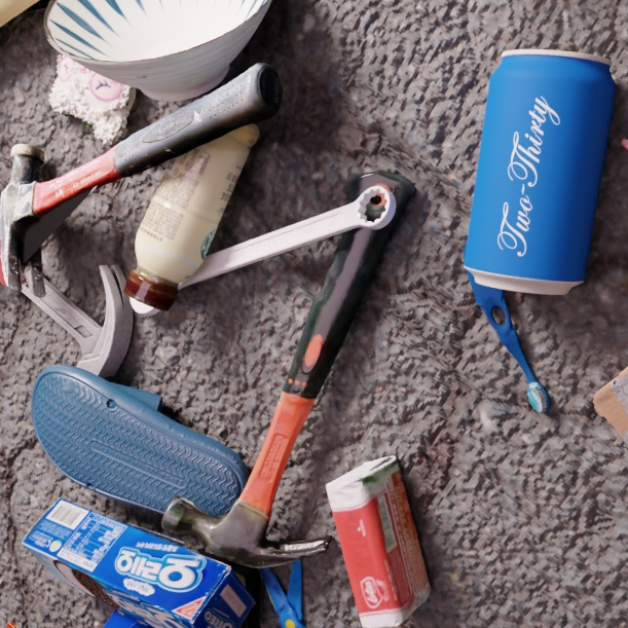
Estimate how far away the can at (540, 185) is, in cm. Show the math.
Edges: (558, 50), (518, 292)
Actual size ~ 15.8 cm
Apparent size = sqrt((558 - 518)**2 + (292 - 50)**2) = 245 px
Focal length ~ 940 px
Depth = focal length * actual size / apparent size = 940 * 15.8 / 245 = 60.6 cm
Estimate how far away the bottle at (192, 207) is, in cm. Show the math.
Edges: (225, 134), (147, 315)
Actual size ~ 15.5 cm
Apparent size = sqrt((225 - 147)**2 + (315 - 134)**2) = 197 px
Depth = focal length * actual size / apparent size = 940 * 15.5 / 197 = 74.0 cm
